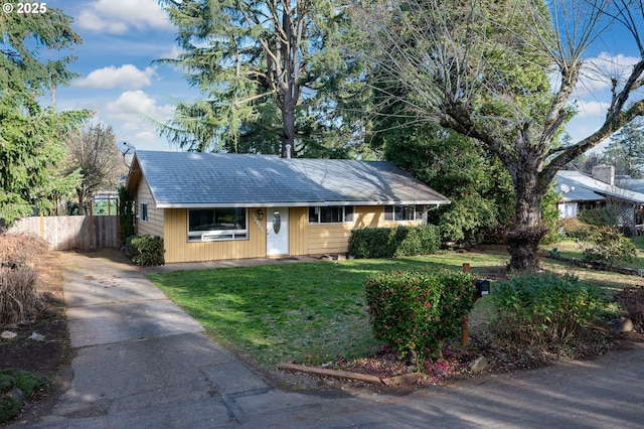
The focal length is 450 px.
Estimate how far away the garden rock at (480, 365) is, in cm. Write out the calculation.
Opposite edges: (470, 370), (488, 359)
Actual size ≈ 26.3 cm
Apparent size = √((488 − 470)² + (370 − 359)²) = 21 px
Distance = focal length × actual size ÷ apparent size = 450 × 26.3 ÷ 21 = 563.6 cm
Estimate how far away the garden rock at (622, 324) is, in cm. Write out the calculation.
Opposite edges: (613, 326), (633, 326)
Actual size ≈ 31.3 cm
Apparent size = 633 − 613 = 20 px
Distance = focal length × actual size ÷ apparent size = 450 × 31.3 ÷ 20 = 704.2 cm
